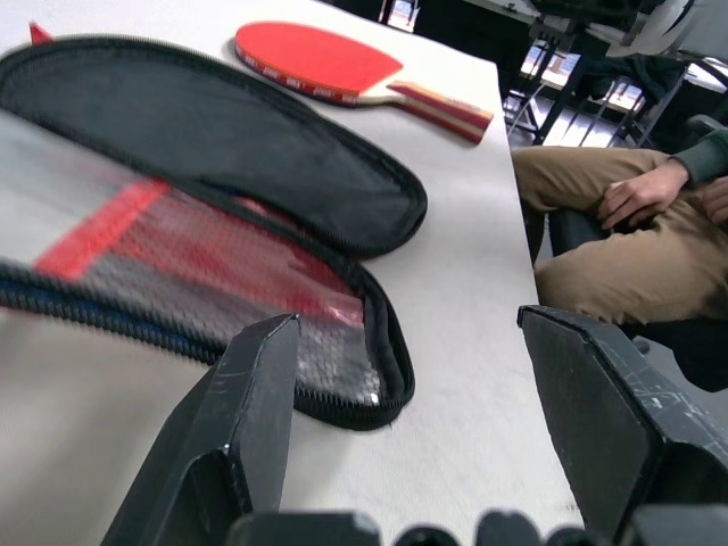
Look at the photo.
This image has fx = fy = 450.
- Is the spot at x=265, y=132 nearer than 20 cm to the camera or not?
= no
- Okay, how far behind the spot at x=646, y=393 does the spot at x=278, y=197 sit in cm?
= 18.0
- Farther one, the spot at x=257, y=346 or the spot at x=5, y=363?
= spot at x=5, y=363
